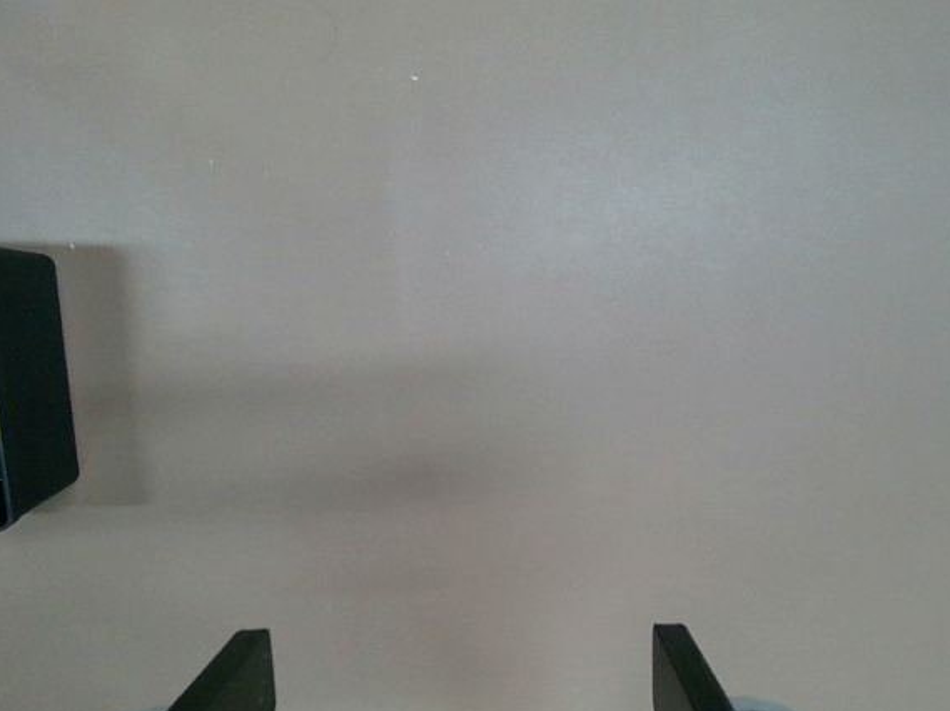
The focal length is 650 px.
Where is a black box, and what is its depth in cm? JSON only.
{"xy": [19, 371], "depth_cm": 53.9}
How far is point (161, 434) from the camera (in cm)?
63.5
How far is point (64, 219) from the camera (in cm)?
59.7
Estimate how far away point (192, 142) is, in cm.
58.1
